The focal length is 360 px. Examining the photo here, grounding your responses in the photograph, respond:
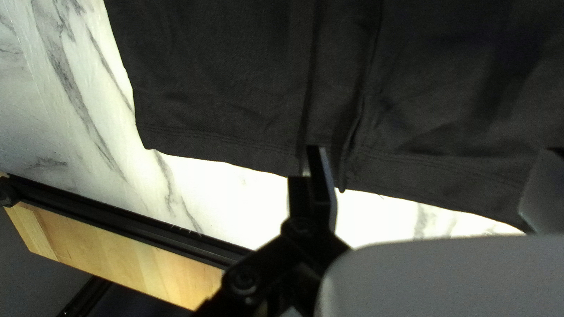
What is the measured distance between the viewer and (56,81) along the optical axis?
0.843 ft

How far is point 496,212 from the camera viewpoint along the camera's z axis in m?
0.206

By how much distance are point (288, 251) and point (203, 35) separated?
0.469 feet

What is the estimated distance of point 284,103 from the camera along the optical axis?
209mm

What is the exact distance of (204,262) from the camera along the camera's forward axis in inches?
12.41

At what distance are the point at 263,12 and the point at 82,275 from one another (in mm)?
650

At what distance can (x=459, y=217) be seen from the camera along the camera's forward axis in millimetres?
220

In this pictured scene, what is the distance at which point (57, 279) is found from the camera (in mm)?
583

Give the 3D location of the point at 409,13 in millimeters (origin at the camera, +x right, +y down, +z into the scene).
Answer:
(57, -64, 161)

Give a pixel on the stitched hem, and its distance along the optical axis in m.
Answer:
[220,138], 0.238 m

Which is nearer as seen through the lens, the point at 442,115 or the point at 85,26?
the point at 442,115

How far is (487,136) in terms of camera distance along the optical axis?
0.603 ft

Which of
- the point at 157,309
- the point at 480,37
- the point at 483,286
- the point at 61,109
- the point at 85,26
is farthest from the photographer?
the point at 157,309

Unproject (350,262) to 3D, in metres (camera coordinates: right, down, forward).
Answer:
(0.014, 0.021, 0.074)

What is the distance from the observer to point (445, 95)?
17.9 centimetres

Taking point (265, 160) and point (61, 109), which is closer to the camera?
point (265, 160)

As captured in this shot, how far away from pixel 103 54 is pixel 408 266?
229 millimetres

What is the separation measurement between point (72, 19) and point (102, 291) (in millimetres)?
609
